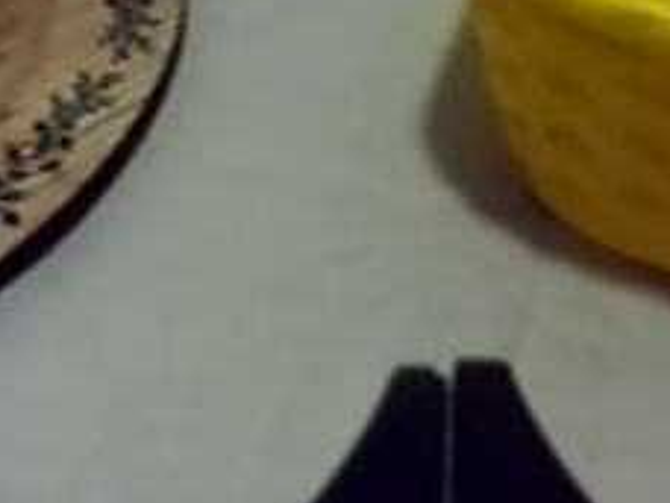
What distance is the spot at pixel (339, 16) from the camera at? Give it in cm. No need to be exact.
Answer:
Maybe 40 centimetres.
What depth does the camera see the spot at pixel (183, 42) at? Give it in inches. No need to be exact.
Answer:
15 inches.
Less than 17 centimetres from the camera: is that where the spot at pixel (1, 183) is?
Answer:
No
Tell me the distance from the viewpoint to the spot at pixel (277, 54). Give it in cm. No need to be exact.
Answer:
It's roughly 39 centimetres from the lens.
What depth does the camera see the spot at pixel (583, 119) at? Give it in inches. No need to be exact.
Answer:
The spot at pixel (583, 119) sits about 11 inches away.
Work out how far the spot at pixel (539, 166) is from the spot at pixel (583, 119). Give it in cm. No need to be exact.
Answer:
4 centimetres
